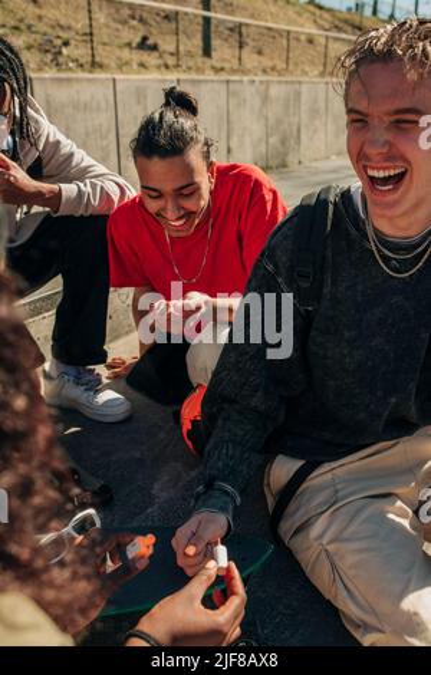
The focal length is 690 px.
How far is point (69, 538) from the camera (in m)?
1.700
